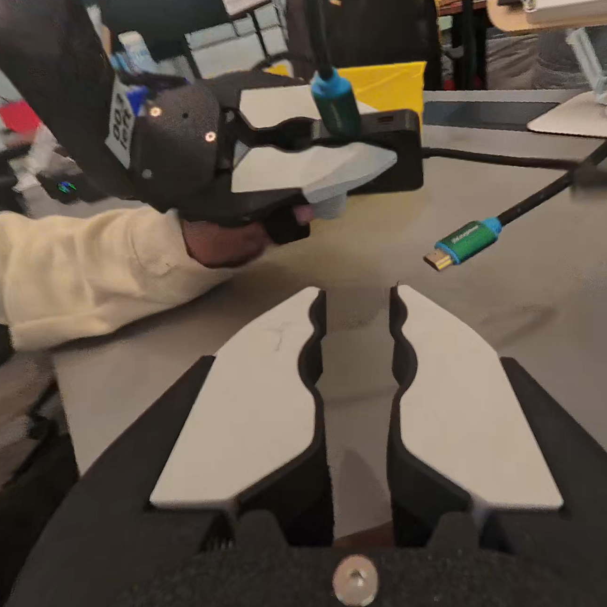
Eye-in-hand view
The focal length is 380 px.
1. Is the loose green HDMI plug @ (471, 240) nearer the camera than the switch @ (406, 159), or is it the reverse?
The loose green HDMI plug
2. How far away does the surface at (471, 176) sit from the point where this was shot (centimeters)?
Approximately 41.1 cm
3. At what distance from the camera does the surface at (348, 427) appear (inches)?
Approximately 8.2 in
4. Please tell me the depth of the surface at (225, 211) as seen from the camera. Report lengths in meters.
Approximately 0.218 m
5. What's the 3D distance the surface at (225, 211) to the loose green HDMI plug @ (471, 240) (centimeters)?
Approximately 13.2 cm
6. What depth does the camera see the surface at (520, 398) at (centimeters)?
Approximately 7.5 cm
